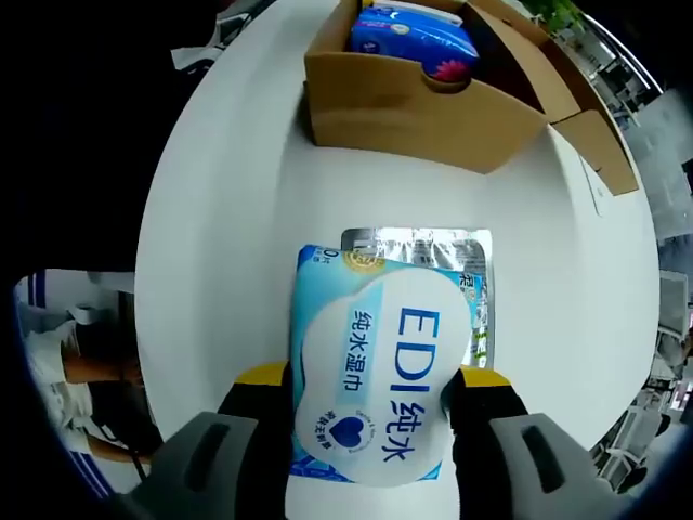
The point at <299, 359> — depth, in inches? ~3.2 inches
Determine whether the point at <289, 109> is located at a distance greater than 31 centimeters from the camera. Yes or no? no
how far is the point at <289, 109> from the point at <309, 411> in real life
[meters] ~0.234 meters
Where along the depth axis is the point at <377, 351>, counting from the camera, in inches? ~3.2 inches
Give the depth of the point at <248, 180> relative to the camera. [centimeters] ~16.2 centimeters
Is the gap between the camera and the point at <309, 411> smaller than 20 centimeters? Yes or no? yes
